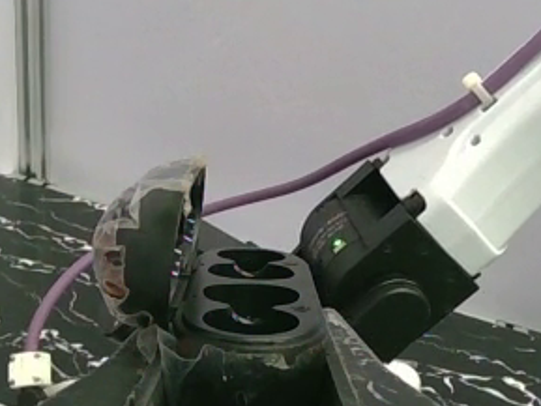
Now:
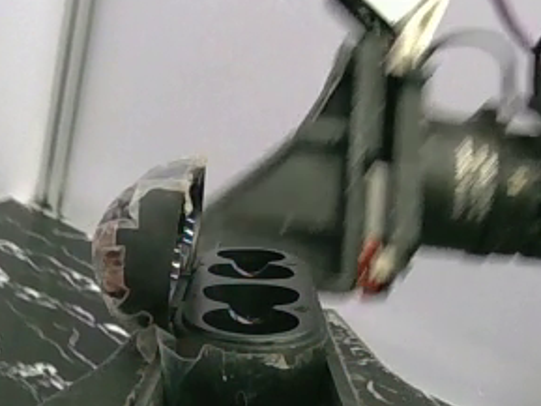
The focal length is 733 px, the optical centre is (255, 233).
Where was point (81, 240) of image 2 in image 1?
[68, 203]
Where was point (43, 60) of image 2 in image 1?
[1, 27]
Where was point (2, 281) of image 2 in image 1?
out of view
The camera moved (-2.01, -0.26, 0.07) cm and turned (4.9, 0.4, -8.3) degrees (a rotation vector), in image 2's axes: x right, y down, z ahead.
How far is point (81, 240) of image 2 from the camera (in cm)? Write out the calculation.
Same point in image 1: (68, 203)
Lens distortion: small
Without the rotation = (68, 203) rotated by (-4.9, -0.4, 8.3) degrees = (65, 238)
Parallax in x = 65 - 81 = -16 px
Pixels from centre = 65 - 255 = -190 px
Depth = (focal length * move right - pixels from centre * move ahead) / parallax = (733 * (-2.01) - (-190) * 0.07) / (-16) = (-1473.33 - (-13.3)) / (-16) = -1460.03 / (-16) = 91.3 cm
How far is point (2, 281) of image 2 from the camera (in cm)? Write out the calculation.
Same point in image 1: out of view, so can't triangulate
Depth by eye: about 76.3 cm
